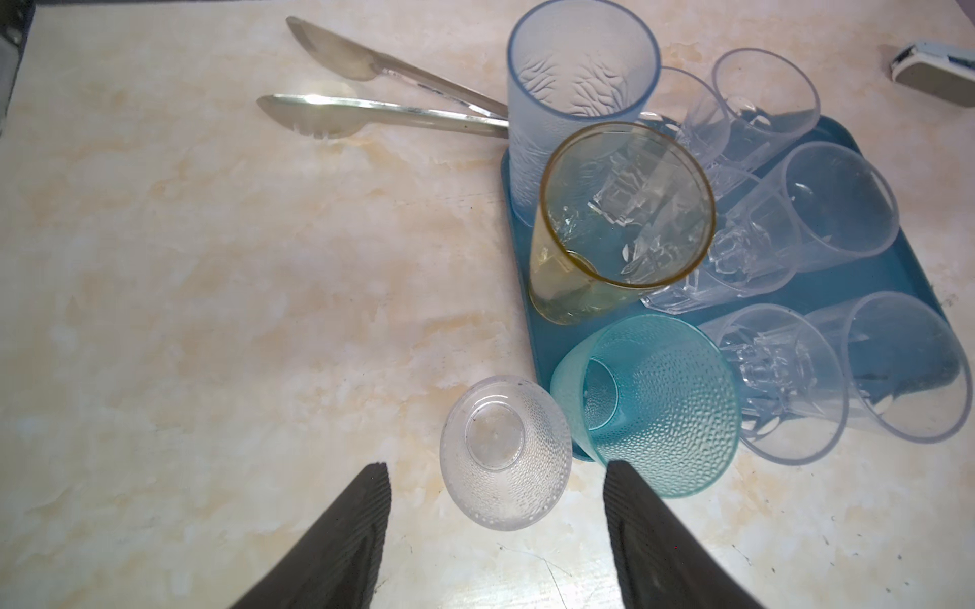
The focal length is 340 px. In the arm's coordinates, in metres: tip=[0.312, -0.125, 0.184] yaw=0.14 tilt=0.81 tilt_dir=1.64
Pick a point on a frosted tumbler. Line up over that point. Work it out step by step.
Frosted tumbler: pixel (584, 54)
Going straight down, the gripper lands at: (473, 443)
Gap right in the image ≈ 0.064 m
Gap up in the image ≈ 0.223 m
Image right, in the arm's axes = (cos(yaw), sin(yaw)) = (cos(0.14), sin(0.14)) = (0.990, 0.140)
Image up, in the arm's axes = (-sin(yaw), cos(yaw)) = (-0.140, 0.990)
Move = gap right · image right + gap up · image up = 0.064 · (0.990, 0.140) + 0.223 · (-0.140, 0.990) = (0.032, 0.230) m
Target = tip + move = (0.312, -0.125) + (0.032, 0.230) = (0.344, 0.105) m
Distance to move = √(0.032² + 0.230²) = 0.232 m
Lined up before the move (within 0.02 m)? 0.232 ≥ 0.02, so no
